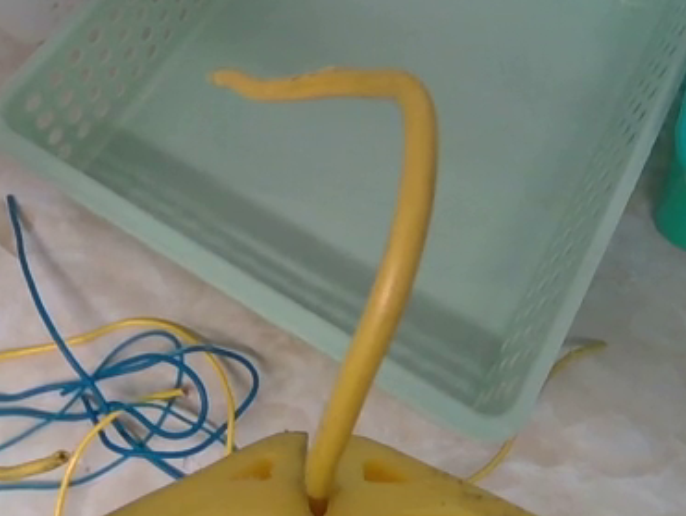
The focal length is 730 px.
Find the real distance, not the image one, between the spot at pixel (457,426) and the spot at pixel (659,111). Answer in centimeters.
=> Approx. 17.0 cm.
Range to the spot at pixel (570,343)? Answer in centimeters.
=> Approx. 37.3 cm.
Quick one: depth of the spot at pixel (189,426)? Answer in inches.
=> Approx. 13.5 in.
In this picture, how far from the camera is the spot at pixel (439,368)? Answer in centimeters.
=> Approx. 36.0 cm.
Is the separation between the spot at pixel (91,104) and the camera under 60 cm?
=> Yes.
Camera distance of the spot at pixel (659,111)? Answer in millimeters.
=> Approx. 326 mm.
